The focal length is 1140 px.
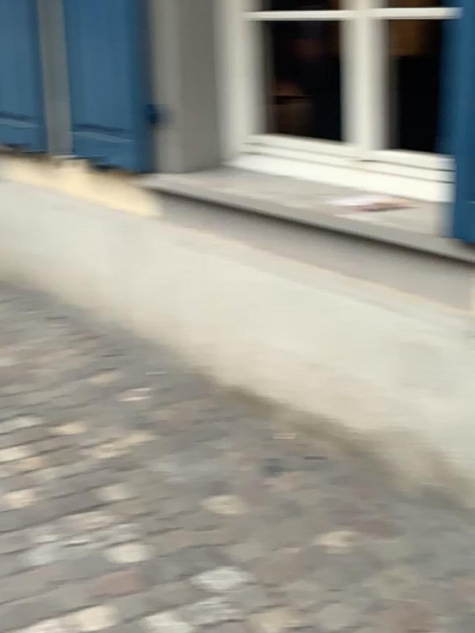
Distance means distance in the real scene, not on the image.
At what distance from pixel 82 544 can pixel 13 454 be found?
588 mm

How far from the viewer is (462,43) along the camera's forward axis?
2.38 m

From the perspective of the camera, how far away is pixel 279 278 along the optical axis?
3101mm

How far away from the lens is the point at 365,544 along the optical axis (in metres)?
2.64

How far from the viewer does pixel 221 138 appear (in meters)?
3.57

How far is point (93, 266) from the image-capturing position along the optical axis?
405 cm

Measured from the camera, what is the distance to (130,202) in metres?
3.68

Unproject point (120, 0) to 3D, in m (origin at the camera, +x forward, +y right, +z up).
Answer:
(3.55, -0.37, 0.99)

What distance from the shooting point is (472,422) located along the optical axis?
8.46 ft

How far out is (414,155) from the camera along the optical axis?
3021 mm

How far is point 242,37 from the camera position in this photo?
3.52 m

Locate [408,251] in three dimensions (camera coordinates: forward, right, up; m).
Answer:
(2.70, 0.40, 0.15)

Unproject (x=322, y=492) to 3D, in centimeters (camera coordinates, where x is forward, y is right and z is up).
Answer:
(289, 21, -44)
